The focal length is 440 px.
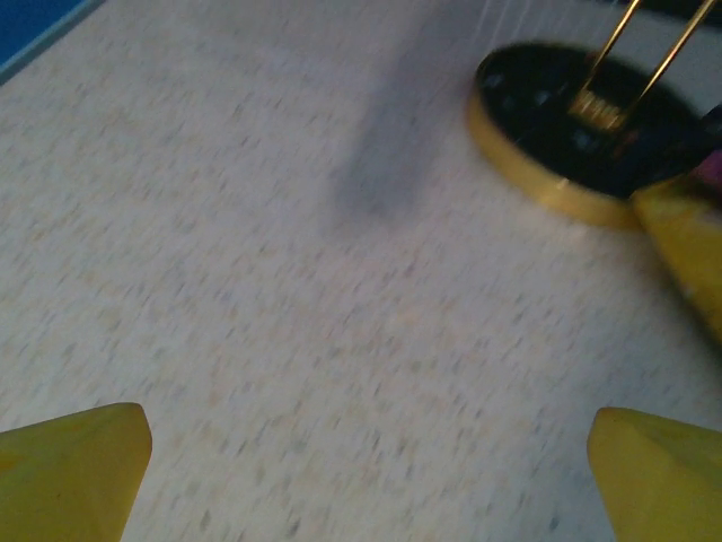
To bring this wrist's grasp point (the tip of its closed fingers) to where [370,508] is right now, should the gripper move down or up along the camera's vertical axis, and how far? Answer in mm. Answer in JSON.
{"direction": "down", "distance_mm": 47}

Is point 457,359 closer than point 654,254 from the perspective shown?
Yes

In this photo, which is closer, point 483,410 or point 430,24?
point 483,410

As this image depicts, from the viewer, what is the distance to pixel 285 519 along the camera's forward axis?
0.144 metres

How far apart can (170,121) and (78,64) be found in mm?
74

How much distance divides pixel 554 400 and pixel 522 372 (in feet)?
0.054

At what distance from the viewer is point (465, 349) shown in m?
0.188

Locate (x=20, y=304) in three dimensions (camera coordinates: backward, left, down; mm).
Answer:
(-172, 135, 13)

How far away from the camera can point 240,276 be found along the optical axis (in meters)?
0.193

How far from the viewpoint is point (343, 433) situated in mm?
162

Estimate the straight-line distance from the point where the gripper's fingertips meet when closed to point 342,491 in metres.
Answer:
0.073

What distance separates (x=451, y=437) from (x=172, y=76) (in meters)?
0.252

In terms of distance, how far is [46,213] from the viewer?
0.197m

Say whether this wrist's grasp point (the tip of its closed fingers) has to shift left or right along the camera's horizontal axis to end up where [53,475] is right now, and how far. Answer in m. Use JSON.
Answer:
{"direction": "left", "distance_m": 0.049}

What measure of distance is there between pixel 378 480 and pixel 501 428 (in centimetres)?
5.3

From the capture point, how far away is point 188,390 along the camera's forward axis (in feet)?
0.535

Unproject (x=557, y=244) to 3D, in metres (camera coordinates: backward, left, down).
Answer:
(-0.230, -0.103, -0.014)

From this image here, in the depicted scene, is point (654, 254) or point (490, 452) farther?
point (654, 254)

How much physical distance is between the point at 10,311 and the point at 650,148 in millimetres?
328

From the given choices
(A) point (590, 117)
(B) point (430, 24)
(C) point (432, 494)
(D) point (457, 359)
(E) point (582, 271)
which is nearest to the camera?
(C) point (432, 494)

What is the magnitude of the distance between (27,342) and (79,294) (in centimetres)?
2.5

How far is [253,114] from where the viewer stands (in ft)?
0.828

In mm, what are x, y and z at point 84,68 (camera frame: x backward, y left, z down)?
(-254, 162, -118)

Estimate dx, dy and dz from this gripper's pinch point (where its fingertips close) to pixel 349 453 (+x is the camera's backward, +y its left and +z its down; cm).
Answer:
(-6.6, 0.6, 3.2)

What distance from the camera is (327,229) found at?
214mm

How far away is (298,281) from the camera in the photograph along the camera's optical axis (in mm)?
195

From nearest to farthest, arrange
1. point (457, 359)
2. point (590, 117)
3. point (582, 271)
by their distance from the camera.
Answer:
point (457, 359), point (582, 271), point (590, 117)
